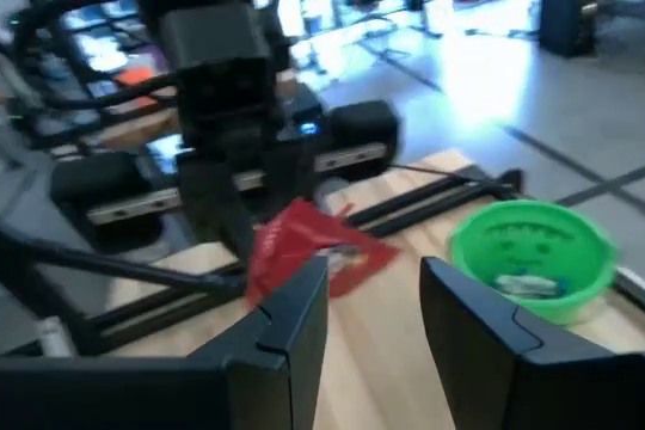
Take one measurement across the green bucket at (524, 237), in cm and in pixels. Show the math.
Real size ≈ 16.8 cm
Opposite edges: (472, 215), (602, 291)
Size in the image = sqrt((602 - 472)^2 + (291 - 215)^2) = 151 px
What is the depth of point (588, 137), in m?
2.206
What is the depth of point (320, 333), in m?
0.091
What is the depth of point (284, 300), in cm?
7.9
